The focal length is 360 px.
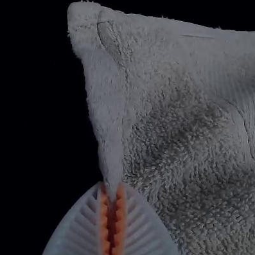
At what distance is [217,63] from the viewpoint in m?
0.178

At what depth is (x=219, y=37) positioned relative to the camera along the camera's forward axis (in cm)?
18.2

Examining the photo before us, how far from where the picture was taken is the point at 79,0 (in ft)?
0.731

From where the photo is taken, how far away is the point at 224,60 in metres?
0.179

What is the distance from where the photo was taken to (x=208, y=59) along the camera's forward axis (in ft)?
0.583

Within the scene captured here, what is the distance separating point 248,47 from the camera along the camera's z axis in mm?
182

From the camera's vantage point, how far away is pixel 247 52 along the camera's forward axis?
0.593ft

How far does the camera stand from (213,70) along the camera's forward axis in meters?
0.176
